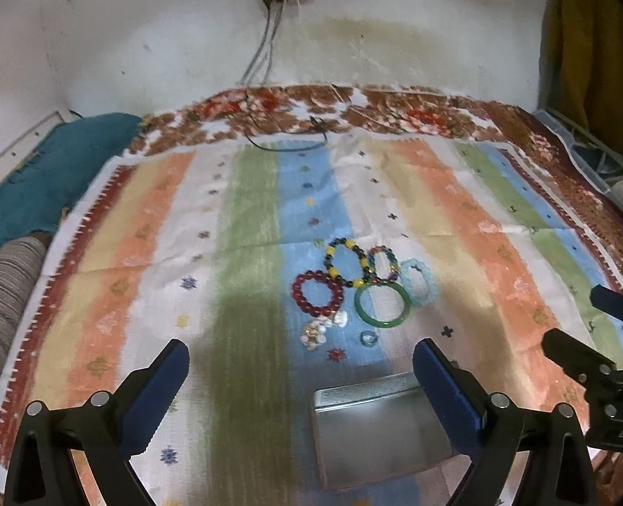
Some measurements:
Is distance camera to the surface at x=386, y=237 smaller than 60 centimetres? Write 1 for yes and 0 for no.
1

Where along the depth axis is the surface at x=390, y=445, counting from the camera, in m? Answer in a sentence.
The distance from the camera to the surface at x=390, y=445 is 0.219 metres.

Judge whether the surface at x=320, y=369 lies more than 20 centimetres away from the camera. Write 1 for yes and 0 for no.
1

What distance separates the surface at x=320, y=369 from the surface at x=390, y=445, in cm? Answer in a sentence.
The distance of the surface at x=320, y=369 from the surface at x=390, y=445 is about 11.5 centimetres.

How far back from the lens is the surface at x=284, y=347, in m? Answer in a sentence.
The range from the camera to the surface at x=284, y=347 is 0.303 metres.

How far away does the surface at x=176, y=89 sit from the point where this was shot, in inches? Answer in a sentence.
The surface at x=176, y=89 sits 31.1 inches from the camera.

